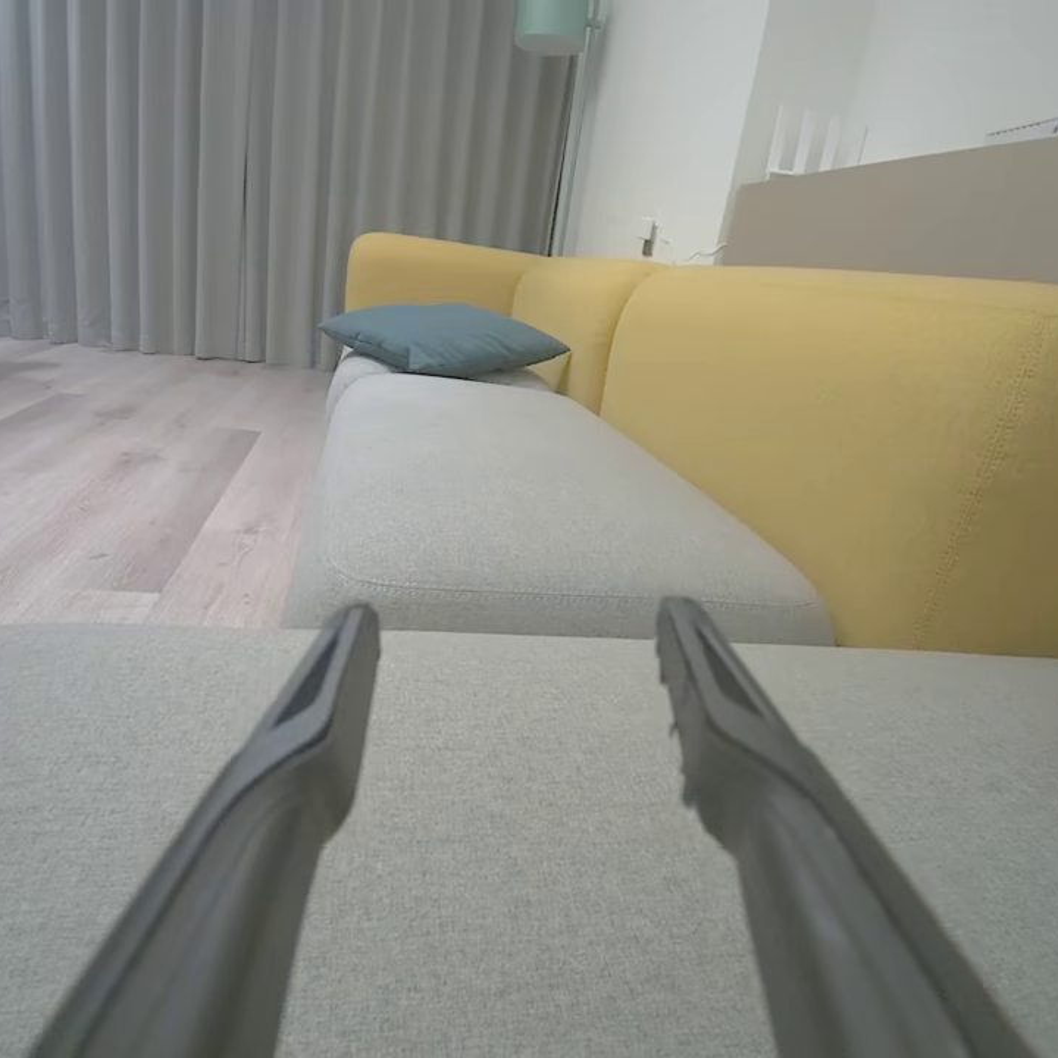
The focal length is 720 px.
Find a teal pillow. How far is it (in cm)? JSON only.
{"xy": [431, 340], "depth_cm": 169.6}
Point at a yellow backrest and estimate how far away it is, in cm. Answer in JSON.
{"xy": [954, 431], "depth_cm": 68.3}
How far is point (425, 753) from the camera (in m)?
0.362
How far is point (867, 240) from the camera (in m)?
1.306
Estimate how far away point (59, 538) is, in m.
1.405
